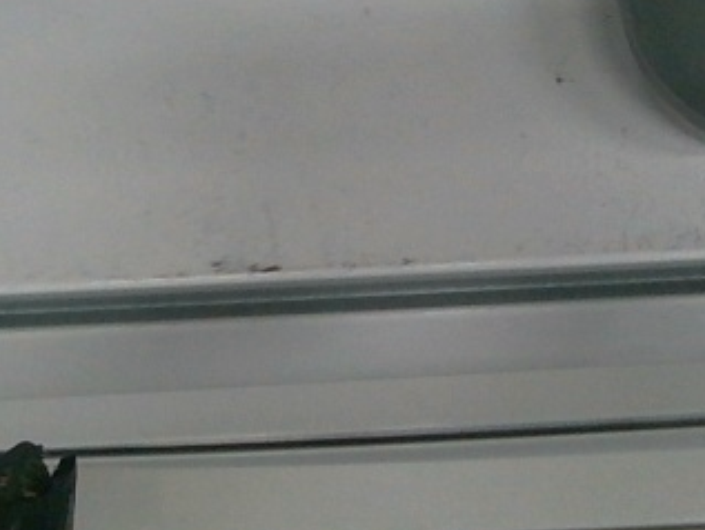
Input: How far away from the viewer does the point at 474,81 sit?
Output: roughly 20.1 cm
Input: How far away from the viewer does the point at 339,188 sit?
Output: roughly 19.4 cm
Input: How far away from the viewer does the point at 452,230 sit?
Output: roughly 19.1 cm
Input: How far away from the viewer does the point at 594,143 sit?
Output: roughly 19.6 cm
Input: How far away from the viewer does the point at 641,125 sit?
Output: roughly 19.7 cm
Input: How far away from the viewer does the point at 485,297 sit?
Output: roughly 19.0 cm
